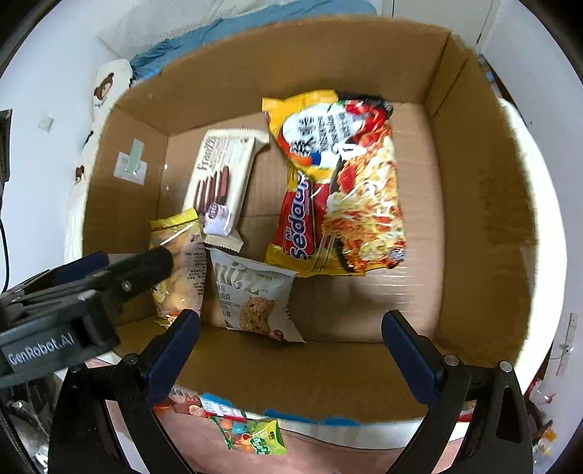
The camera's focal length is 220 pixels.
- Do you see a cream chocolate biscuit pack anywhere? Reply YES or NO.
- YES.
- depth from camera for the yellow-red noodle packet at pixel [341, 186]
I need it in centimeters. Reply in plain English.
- The yellow-red noodle packet at pixel [341, 186] has a depth from the camera of 14.0 cm.
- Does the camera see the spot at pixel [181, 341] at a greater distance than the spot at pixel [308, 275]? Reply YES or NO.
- NO.
